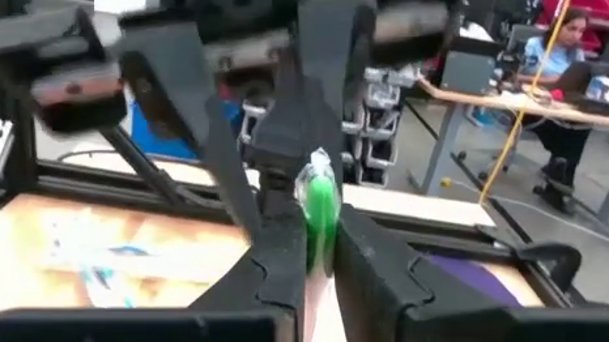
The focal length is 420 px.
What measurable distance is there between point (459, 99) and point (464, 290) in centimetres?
211.6

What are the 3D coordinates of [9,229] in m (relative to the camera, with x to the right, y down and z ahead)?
(-0.362, 0.072, 0.492)

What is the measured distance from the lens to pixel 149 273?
47.4cm

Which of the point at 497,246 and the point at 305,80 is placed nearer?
the point at 305,80

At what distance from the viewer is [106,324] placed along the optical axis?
0.034 meters

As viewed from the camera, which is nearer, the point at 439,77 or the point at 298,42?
the point at 298,42

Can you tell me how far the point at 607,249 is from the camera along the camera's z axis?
2.524 m

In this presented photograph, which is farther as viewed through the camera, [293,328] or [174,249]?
[174,249]

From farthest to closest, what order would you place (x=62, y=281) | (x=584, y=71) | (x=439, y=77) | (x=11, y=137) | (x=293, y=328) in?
1. (x=584, y=71)
2. (x=439, y=77)
3. (x=11, y=137)
4. (x=62, y=281)
5. (x=293, y=328)

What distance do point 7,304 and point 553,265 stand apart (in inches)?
27.02

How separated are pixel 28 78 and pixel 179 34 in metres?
0.061

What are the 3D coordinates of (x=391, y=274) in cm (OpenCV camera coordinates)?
(1.4, 1.6, 6.9)

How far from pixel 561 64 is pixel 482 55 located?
2.965ft

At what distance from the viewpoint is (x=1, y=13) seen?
1.497 feet

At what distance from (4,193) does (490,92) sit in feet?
7.025

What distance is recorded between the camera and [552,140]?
276.1 centimetres

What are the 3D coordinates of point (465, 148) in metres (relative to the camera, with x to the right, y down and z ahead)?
(1.296, -0.191, 3.504)

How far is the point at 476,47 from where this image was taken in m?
1.993

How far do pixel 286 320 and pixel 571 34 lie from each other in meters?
3.385

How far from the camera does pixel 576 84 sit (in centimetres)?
242.1

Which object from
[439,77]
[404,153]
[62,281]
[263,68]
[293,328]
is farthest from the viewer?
[404,153]

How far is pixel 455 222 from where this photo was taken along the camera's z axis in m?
0.681

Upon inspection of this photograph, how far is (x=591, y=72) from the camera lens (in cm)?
240.4
